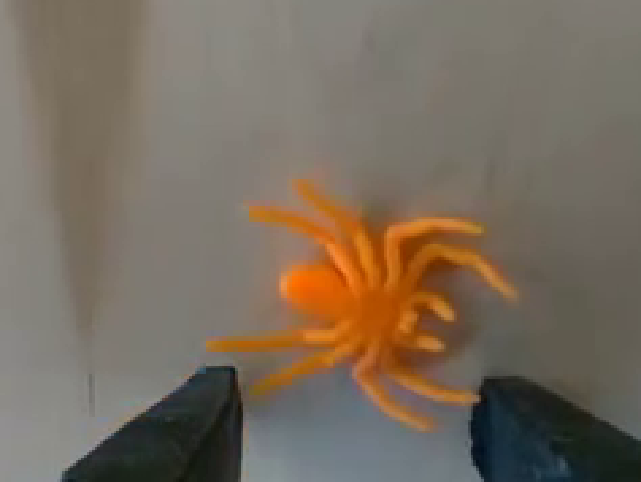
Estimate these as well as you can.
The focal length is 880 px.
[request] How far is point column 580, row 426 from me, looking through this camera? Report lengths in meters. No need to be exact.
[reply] 0.09
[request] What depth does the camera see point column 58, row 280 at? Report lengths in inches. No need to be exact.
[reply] 4
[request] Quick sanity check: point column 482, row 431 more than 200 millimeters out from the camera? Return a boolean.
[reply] false
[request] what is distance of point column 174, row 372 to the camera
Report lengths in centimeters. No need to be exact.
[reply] 10
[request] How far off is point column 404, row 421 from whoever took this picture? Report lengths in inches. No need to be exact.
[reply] 4
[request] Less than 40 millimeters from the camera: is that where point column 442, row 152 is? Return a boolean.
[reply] false
